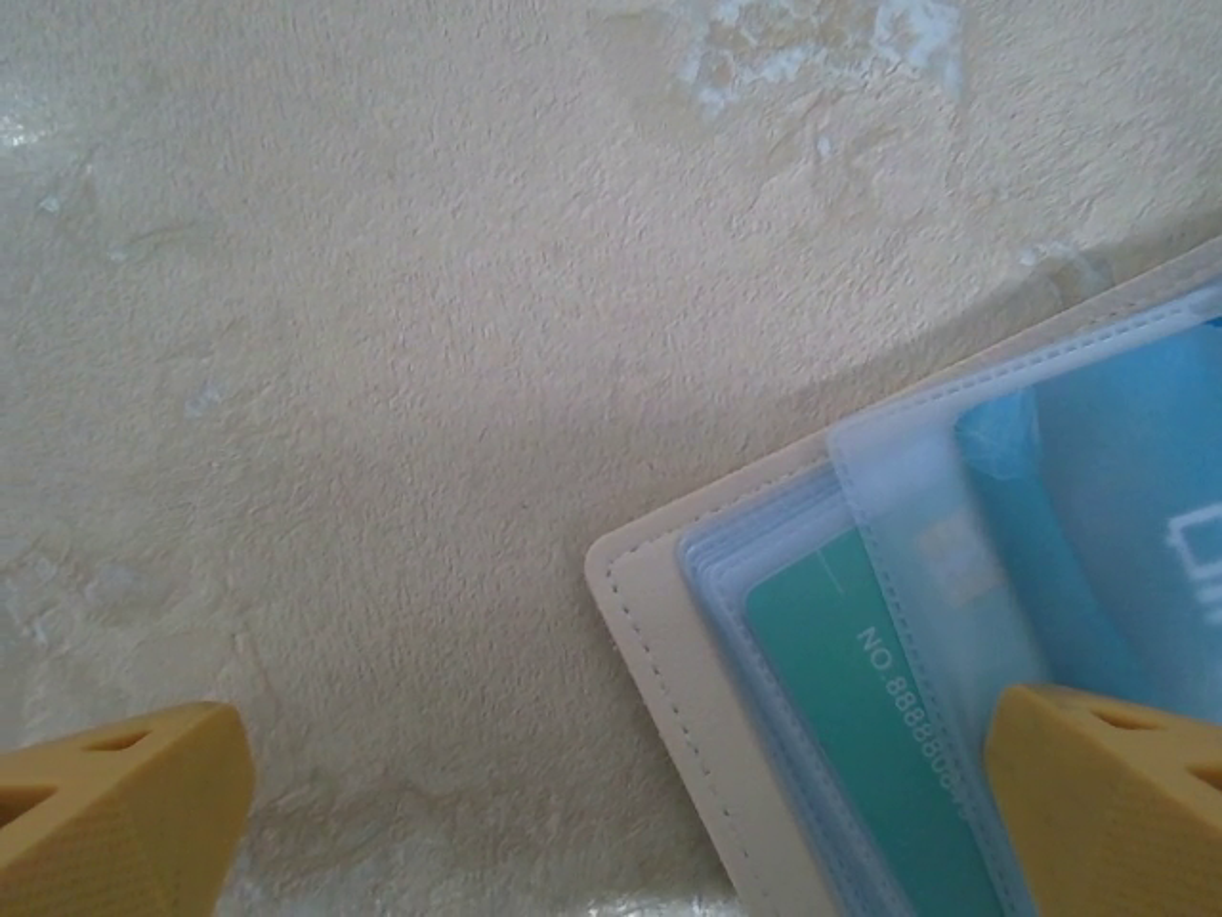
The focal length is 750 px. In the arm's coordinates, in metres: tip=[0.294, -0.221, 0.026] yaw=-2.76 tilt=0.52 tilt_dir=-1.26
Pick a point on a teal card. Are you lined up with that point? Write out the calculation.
Teal card: at (821, 625)
Where the gripper would land: (606, 702)
Gap right in the image ≈ 0.028 m
Gap up in the image ≈ 0.013 m
Image right, in the arm's axes = (cos(yaw), sin(yaw)) = (cos(-2.76), sin(-2.76)) = (-0.928, -0.372)
Image up, in the arm's axes = (-sin(yaw), cos(yaw)) = (0.372, -0.928)
Move = gap right × image right + gap up × image up = 0.028 × (-0.928, -0.372) + 0.013 × (0.372, -0.928) = (-0.021, -0.022) m
Target = tip + move = (0.294, -0.221) + (-0.021, -0.022) = (0.273, -0.243) m
Distance to move = √((-0.021)² + (-0.022)²) = 0.030 m
Lined up (within 0.02 m)? 0.030 ≥ 0.02, so no
